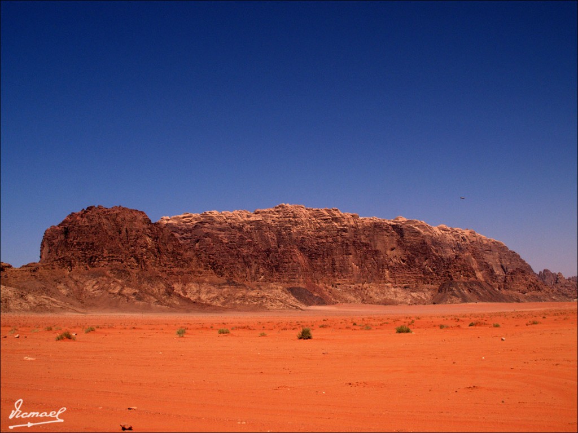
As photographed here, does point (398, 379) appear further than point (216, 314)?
No

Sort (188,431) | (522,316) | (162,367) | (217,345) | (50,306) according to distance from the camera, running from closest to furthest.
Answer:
(188,431), (162,367), (217,345), (522,316), (50,306)

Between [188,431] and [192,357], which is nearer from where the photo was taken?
[188,431]

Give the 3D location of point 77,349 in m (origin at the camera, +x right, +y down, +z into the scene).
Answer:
(-8.34, 5.25, 18.89)

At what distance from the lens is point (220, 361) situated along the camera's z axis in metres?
15.8

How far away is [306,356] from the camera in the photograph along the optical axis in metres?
17.4

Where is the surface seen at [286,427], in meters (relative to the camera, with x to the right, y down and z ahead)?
(-0.04, 3.58, 8.14)

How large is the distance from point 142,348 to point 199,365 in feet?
19.5

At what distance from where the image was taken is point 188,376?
13.0m

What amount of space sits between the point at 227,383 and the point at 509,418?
641cm

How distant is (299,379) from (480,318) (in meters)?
39.4

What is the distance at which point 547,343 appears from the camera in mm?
20141

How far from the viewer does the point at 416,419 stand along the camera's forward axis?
8805mm

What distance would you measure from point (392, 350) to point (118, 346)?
11.4 m

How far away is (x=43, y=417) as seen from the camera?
8.52 meters

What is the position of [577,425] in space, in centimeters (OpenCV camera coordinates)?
(540, 391, 898)

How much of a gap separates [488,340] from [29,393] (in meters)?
18.5

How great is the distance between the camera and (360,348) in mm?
19734

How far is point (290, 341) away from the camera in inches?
909

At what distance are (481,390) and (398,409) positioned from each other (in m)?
2.98

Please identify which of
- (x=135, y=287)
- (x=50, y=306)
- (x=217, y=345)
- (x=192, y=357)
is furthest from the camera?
(x=135, y=287)

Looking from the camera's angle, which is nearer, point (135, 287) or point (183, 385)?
point (183, 385)

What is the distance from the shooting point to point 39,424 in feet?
26.7
